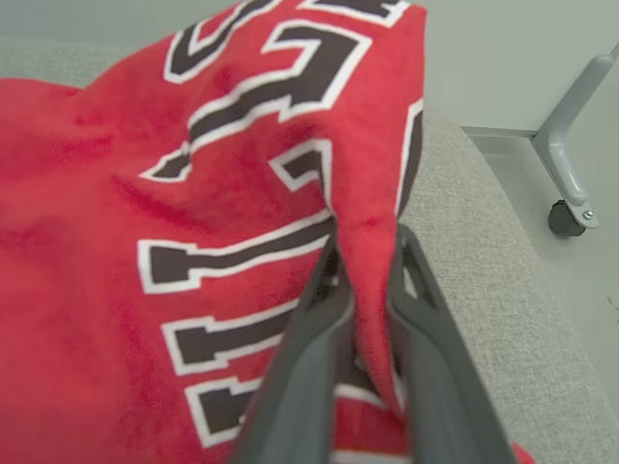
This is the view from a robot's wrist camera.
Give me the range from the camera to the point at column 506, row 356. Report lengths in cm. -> 19.3 cm
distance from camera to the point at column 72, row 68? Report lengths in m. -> 0.239 m
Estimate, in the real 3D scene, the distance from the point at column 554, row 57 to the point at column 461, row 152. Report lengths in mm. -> 502 mm
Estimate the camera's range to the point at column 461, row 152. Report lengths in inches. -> 10.9 in
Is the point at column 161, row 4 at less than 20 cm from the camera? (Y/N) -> N
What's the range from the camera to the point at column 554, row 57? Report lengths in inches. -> 25.4 in
